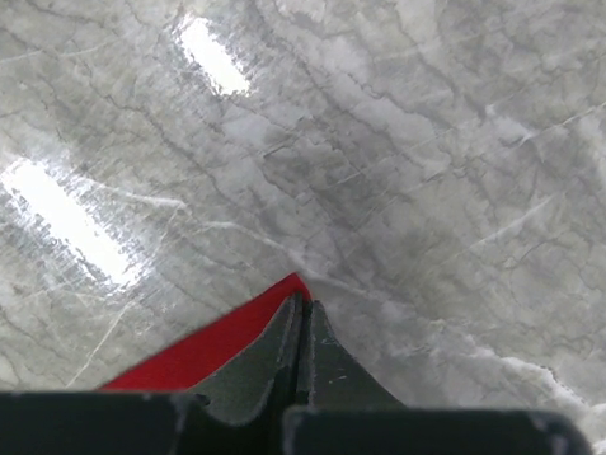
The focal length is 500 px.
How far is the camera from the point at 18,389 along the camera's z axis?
15.4 centimetres

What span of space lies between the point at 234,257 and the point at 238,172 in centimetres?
2.5

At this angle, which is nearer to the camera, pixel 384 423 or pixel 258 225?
pixel 384 423

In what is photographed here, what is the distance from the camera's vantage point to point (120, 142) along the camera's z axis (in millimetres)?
142

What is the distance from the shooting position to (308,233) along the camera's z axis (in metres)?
0.150

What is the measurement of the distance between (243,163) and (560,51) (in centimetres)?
9.8

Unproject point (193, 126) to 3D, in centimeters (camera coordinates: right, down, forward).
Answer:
(-3.0, -2.8, 14.2)

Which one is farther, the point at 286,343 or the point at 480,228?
the point at 480,228

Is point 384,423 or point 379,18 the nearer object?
point 384,423

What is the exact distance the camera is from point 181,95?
14.0cm

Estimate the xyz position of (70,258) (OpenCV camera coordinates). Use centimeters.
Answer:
(-6.8, 0.9, 14.7)

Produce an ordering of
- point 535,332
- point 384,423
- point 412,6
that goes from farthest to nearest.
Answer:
point 535,332
point 412,6
point 384,423

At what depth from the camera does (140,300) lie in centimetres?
15.1

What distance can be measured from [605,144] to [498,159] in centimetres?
3.5

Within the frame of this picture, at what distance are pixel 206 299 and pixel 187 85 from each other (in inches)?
2.44

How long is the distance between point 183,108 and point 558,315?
0.444 feet

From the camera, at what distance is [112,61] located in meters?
0.137

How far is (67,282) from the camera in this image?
148 mm

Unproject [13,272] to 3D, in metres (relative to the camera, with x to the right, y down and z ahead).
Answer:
(-0.084, 0.013, 0.147)

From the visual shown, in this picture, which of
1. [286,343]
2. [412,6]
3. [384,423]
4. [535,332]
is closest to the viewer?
[384,423]

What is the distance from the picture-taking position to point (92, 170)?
0.143 metres

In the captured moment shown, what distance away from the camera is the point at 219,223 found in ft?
0.484

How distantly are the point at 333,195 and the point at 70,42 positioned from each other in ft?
0.268
